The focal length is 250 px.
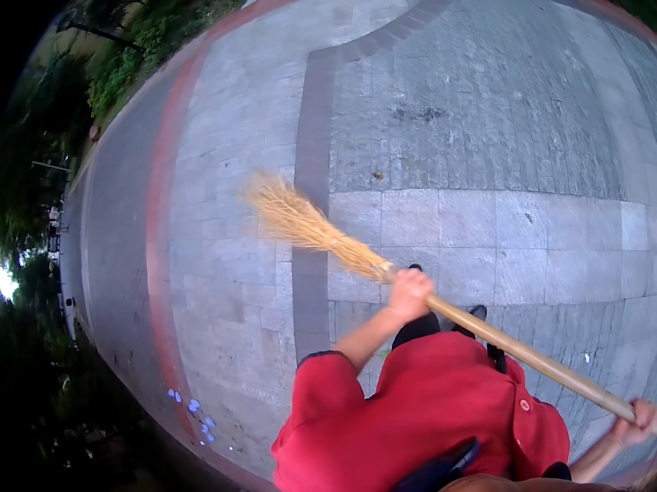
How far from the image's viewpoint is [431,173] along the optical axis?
47.45 inches

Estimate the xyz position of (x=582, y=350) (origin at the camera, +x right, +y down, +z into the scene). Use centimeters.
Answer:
(137.1, 59.1, 75.8)

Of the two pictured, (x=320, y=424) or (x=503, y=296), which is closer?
(x=320, y=424)

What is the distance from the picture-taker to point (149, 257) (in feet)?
8.419

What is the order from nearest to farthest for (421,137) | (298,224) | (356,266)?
1. (356,266)
2. (298,224)
3. (421,137)

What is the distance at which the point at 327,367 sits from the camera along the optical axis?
0.328m

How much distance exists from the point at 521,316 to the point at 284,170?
1635mm

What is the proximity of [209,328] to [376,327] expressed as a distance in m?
1.942

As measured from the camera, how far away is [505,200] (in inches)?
41.41

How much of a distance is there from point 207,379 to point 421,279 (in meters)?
2.446

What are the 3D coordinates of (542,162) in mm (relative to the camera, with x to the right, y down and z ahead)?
(1131, -470, 939)

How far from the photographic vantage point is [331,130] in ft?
4.796

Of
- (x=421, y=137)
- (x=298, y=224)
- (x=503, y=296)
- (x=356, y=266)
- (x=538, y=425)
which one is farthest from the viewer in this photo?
(x=421, y=137)

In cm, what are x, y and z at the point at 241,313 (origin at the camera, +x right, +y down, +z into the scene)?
(-66.4, 49.7, 176.8)

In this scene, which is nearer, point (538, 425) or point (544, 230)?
point (538, 425)

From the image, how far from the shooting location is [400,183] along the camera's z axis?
1.279 meters

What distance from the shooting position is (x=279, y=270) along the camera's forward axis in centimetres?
160.7

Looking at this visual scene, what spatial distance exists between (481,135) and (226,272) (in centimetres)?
194.1

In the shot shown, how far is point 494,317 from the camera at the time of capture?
41.17 inches

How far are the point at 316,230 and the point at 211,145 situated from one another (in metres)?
1.755

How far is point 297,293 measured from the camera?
1544mm

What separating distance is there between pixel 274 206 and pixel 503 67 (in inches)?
63.99

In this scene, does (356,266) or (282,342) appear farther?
(282,342)
